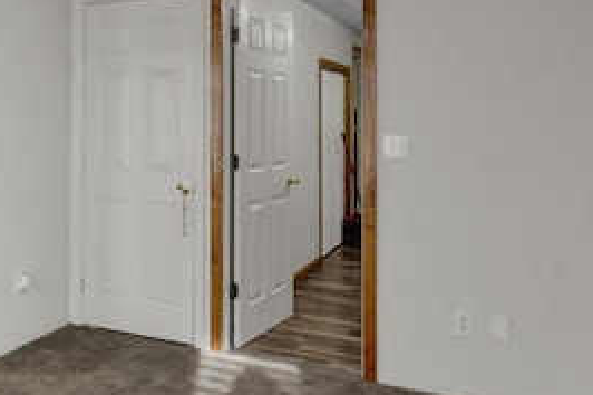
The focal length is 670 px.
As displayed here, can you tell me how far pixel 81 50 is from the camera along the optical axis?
401 centimetres

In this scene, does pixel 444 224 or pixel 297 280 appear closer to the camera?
pixel 444 224

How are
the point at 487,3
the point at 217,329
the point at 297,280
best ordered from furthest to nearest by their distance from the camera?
the point at 297,280
the point at 217,329
the point at 487,3

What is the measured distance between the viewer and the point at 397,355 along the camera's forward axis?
12.1 feet

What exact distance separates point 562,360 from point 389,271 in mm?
825

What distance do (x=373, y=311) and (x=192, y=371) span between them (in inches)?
39.1

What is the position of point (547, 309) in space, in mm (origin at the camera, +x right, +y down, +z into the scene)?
(1106, 485, 3456)

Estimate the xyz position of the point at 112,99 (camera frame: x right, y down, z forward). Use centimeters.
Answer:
(-115, -61, 402)

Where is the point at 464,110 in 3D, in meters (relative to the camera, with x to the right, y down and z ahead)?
(0.79, -0.44, 3.45)

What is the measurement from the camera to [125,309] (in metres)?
4.14

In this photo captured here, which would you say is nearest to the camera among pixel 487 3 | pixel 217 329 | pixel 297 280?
pixel 487 3

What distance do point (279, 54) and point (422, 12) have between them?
52.7 inches

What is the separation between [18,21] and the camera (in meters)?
3.52

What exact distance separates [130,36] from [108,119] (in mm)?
535

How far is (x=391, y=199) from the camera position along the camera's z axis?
3.59 metres

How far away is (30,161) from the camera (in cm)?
371

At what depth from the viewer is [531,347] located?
11.5 feet

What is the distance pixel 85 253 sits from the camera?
4159mm

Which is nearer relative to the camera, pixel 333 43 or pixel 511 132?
pixel 511 132

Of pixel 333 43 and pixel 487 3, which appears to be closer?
pixel 487 3

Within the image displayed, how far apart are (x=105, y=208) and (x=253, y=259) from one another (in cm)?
97

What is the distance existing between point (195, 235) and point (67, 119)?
1.10 m

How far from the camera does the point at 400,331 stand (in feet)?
12.0
